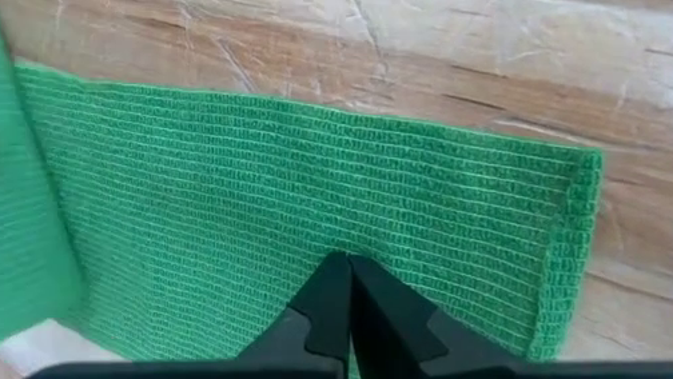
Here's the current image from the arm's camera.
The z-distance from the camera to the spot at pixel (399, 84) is 3.5 inches.
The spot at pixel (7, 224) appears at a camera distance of 5.0 inches.
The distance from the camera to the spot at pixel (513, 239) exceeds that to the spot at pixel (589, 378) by 2.0 inches.
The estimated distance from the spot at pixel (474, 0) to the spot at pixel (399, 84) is 0.8 inches.
